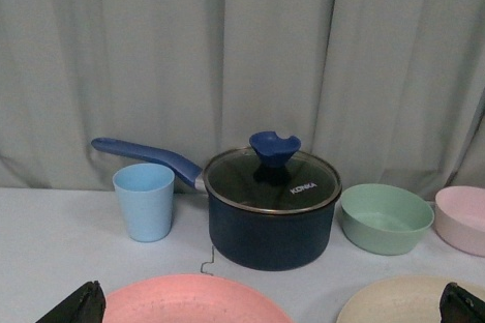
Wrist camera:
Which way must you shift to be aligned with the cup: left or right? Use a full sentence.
In the photo, the cup is found to the left of the gripper.
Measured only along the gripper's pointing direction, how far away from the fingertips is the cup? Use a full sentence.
In the pointing direction, the distance still to close between the jaws and the cup is 35.4 cm.
